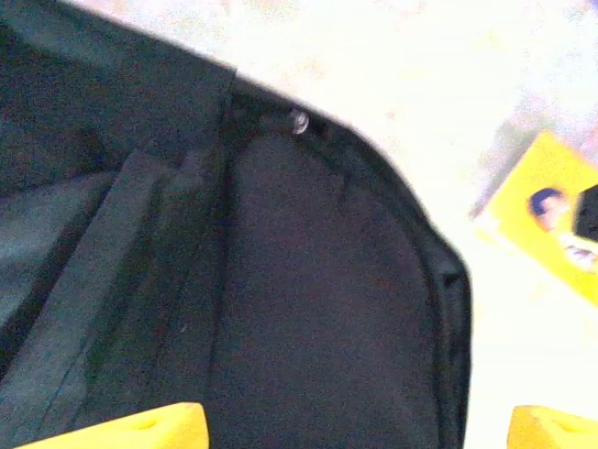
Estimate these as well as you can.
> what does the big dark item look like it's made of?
It looks like black fabric, with folds and a seamed or zippered edge.
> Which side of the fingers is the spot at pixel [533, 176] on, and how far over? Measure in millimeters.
Right 165 millimeters.
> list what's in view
black fabric item, yellow flat item, pale surface, yellow gripper tips
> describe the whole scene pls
A large black fabric item, possibly an open bag or case, fills the left and middle of the view on a pale, blotchy surface. A flat yellow item with dark printed-looking patches lies to its right, partly out of frame. Two yellow gripper tips show at the bottom corners, and the image is blurry and grainy.
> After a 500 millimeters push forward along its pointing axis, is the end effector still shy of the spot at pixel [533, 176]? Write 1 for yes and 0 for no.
0
